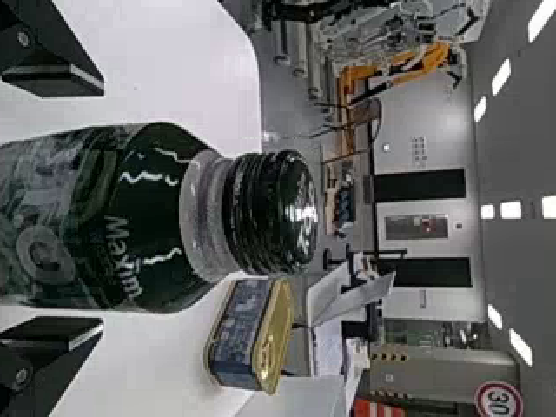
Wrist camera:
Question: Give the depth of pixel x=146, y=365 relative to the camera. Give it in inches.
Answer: Roughly 10 in from the viewpoint.

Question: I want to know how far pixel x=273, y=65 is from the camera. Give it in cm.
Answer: 352 cm or so.

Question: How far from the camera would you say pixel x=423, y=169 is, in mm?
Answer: Looks like 8116 mm.

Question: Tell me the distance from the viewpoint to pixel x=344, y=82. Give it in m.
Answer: Estimated at 6.34 m.

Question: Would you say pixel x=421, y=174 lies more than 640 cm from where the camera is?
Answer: Yes

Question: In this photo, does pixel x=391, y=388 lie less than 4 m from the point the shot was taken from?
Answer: No

